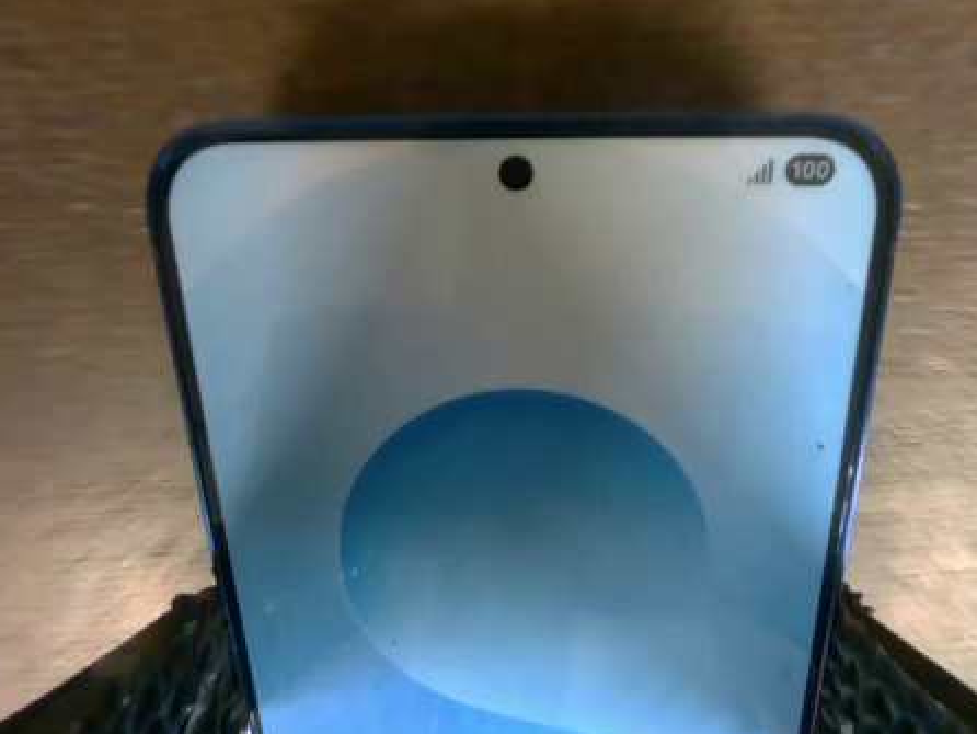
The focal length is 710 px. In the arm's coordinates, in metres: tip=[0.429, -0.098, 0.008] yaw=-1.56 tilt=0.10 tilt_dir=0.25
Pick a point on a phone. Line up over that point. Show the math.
Phone: pixel (526, 318)
Where the gripper would land: (537, 637)
Error right in the picture ≈ -0.001 m
Error up in the picture ≈ 0.045 m
Picture right, in the arm's axes = (cos(yaw), sin(yaw)) = (cos(-1.56), sin(-1.56)) = (0.011, -1.000)
Picture up, in the arm's axes = (-sin(yaw), cos(yaw)) = (1.000, 0.011)
Move = error right × picture right + error up × picture up = -0.001 × (0.011, -1.000) + 0.045 × (1.000, 0.011) = (0.045, 0.001) m
Target = tip + move = (0.429, -0.098) + (0.045, 0.001) = (0.474, -0.097) m
Length of the move = √(0.045² + 0.001²) = 0.045 m
Already lined up (within 0.02 m)? 0.045 ≥ 0.02, so no
